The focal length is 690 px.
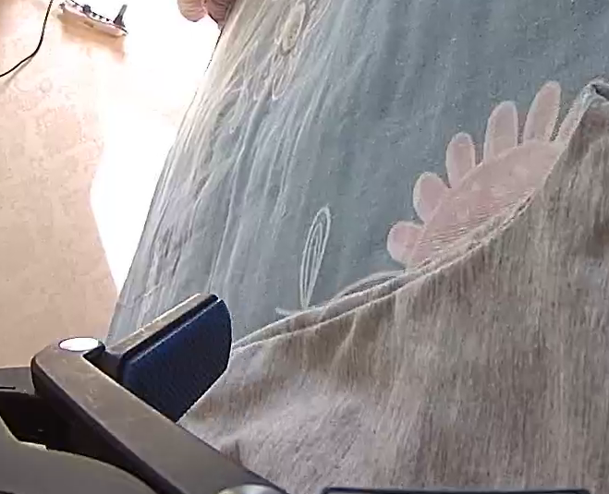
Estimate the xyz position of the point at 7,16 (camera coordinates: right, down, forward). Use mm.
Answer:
(-875, -608, 1762)

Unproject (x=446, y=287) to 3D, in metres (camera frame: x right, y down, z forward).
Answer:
(0.041, 0.012, 0.196)

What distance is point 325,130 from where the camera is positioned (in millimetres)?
418

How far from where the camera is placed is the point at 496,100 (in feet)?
0.827

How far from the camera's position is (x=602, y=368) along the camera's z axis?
0.134 metres

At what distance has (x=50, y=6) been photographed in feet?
5.943

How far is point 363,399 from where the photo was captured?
229 mm

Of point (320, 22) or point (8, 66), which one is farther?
point (8, 66)

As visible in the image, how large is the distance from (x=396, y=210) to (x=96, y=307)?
1581mm

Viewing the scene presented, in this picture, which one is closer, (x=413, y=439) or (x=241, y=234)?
(x=413, y=439)

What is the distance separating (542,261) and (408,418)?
0.202ft

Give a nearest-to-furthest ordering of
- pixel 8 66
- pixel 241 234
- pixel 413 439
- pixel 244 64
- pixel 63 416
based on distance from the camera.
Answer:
pixel 63 416, pixel 413 439, pixel 241 234, pixel 244 64, pixel 8 66

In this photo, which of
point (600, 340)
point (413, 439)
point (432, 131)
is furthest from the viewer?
point (432, 131)

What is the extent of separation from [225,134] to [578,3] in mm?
559

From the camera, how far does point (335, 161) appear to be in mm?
387

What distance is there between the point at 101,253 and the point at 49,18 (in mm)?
679

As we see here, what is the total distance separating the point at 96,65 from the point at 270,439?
1.795 m

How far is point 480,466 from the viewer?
16.3cm

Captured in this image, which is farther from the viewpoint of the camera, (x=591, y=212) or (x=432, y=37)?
(x=432, y=37)

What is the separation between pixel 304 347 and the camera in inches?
10.98

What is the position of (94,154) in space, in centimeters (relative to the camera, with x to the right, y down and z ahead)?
(-58.0, -23.3, 181.5)

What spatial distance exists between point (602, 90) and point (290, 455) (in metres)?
0.157

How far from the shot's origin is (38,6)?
1799mm
